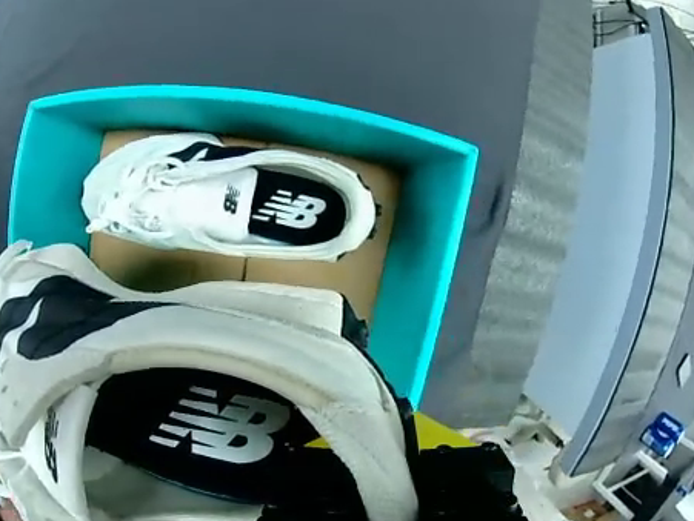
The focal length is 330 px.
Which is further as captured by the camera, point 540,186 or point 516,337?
point 516,337

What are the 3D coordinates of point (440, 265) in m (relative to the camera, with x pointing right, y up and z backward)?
(0.064, -0.003, -0.215)

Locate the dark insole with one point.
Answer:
(213, 429)

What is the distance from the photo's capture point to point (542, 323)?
15.70 inches

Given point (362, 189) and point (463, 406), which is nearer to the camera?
point (362, 189)

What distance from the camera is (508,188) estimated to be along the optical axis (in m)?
0.35

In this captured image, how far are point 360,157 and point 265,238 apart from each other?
4.87 inches

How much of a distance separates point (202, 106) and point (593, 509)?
3478 mm

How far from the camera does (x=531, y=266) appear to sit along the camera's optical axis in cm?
37.8

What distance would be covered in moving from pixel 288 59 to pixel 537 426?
174.3cm

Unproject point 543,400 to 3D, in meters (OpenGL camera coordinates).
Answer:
(0.500, -0.357, -0.667)

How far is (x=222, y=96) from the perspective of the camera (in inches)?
6.86

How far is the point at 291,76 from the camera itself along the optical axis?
0.30 m

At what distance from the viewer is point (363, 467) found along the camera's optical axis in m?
0.07

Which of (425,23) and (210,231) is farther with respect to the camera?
(425,23)

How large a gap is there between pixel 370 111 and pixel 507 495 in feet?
1.11

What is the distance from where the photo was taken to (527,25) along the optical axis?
314 mm

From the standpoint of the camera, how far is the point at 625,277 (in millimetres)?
500
